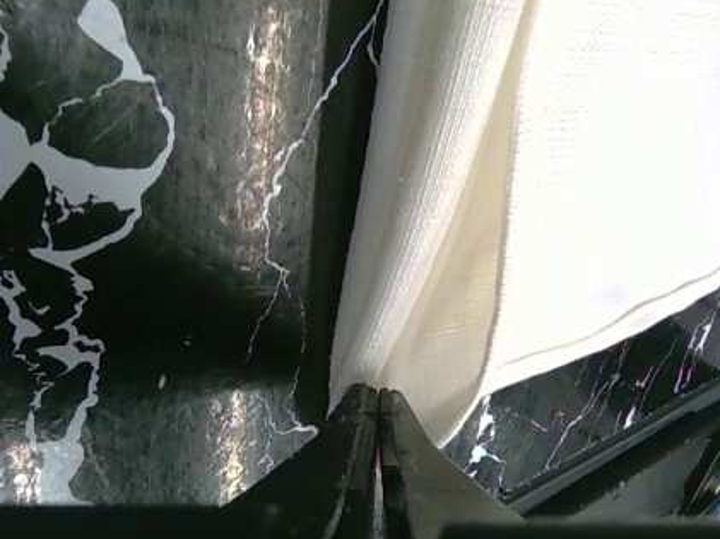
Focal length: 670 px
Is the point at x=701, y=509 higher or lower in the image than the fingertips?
lower
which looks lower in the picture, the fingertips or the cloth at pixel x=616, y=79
the fingertips
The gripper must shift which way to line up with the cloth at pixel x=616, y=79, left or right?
right
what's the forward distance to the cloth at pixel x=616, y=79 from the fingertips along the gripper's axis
7 centimeters
